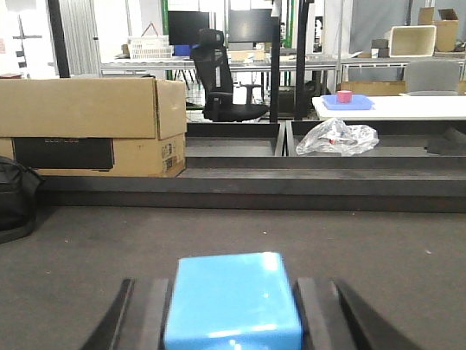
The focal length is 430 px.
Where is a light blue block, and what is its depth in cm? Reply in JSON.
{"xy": [231, 321], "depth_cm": 9.0}
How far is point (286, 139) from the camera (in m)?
1.585
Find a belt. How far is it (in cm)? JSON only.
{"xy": [404, 261], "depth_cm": 74.2}
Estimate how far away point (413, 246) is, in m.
0.787
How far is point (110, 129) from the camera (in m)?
0.954
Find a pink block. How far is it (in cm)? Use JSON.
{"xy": [345, 97], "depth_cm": 216.6}
